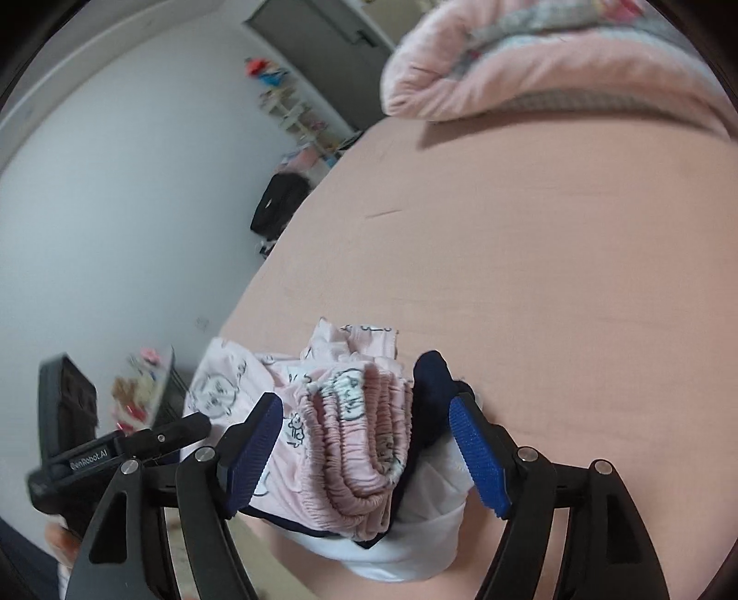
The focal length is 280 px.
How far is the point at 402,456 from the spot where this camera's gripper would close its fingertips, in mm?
35

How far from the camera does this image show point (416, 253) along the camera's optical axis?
1.419 feet

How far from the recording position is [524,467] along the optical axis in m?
0.068

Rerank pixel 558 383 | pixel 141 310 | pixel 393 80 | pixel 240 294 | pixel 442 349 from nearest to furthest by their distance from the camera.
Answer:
pixel 558 383, pixel 442 349, pixel 393 80, pixel 141 310, pixel 240 294

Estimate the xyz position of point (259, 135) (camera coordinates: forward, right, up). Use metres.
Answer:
(1.809, -0.888, 1.490)

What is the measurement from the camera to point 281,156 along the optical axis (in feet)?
6.412

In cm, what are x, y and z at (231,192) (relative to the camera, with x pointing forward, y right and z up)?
(176.0, -101.7, 93.5)

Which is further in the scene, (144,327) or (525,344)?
(144,327)

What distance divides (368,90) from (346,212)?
2.115 metres

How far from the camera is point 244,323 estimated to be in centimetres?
71.6

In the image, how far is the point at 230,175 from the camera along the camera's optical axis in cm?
173.2

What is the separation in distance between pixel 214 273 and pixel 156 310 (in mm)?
501

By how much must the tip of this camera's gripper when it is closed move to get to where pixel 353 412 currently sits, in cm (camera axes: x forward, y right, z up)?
(0.2, -0.9, -0.8)

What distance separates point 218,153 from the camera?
1641mm

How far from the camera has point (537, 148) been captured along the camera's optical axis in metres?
0.383

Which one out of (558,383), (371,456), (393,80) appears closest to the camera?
(371,456)

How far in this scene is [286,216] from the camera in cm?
176.9

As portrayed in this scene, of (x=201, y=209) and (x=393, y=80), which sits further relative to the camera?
(x=201, y=209)

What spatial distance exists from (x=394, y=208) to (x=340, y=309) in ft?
0.810

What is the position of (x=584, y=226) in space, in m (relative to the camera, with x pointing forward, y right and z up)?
(0.264, 0.266, 0.116)

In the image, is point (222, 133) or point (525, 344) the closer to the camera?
point (525, 344)

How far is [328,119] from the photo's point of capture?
2079 mm

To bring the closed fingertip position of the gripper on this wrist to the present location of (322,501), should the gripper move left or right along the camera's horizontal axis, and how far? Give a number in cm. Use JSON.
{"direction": "left", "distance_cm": 2.3}

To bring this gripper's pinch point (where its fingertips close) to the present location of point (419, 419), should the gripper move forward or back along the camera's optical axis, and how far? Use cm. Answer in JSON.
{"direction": "forward", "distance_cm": 3.3}

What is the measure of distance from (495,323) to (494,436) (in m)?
0.226

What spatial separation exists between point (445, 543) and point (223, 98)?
2.709m

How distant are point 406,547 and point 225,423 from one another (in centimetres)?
14.6
